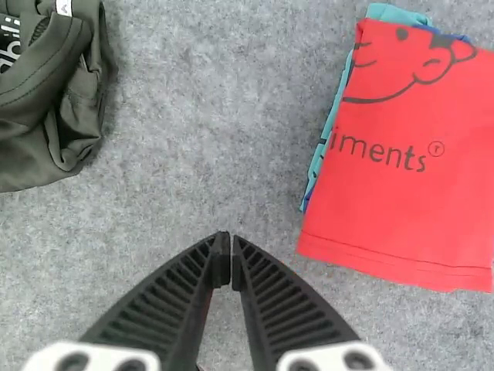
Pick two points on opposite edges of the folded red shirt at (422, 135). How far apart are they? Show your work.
Real span ≈ 17.4 cm
Edge pixels: (388, 280), (447, 34)
Span in pixels = sqrt((447 - 388)^2 + (280 - 34)^2) = 253 px
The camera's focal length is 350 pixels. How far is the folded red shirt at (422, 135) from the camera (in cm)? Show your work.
Depth = focal length * real span / span in pixels = 350 * 17.4 / 253 = 24.1 cm
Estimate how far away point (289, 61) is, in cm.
28.2
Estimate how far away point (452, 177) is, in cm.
25.1
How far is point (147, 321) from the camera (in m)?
0.08
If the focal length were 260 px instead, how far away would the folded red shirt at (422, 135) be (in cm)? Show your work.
Depth = focal length * real span / span in pixels = 260 * 17.4 / 253 = 17.9 cm
